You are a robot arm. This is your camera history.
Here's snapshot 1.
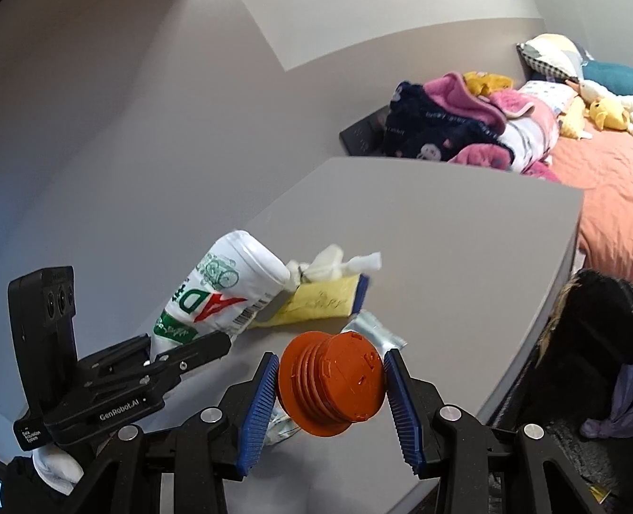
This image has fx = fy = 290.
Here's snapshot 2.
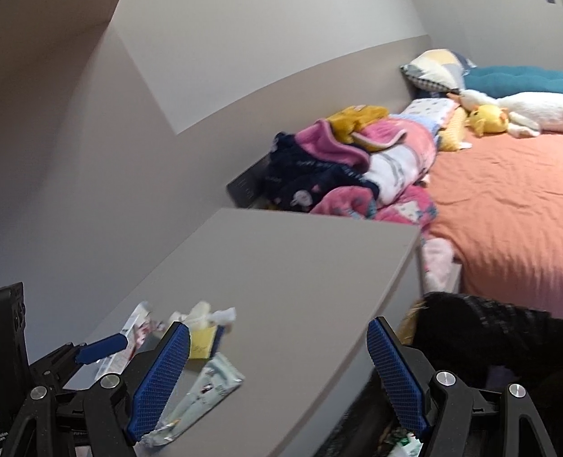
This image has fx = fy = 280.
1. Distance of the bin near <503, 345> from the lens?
Approximately 0.264 m
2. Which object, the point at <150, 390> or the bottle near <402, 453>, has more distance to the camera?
The bottle near <402, 453>
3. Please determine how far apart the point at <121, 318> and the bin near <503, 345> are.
Approximately 0.674 m
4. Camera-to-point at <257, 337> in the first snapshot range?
Approximately 0.300 m
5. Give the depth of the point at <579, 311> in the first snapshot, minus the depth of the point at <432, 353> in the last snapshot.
-0.118 m
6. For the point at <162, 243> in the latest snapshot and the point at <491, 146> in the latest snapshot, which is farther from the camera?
The point at <491, 146> in the latest snapshot
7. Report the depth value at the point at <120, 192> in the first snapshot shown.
Approximately 0.400 m
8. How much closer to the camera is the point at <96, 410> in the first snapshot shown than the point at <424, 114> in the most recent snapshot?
1.032 m
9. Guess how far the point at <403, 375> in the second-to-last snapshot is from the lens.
Approximately 0.091 m
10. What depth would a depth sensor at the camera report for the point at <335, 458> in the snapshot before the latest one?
Approximately 0.167 m
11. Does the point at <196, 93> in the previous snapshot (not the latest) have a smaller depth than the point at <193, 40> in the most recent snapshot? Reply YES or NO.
YES
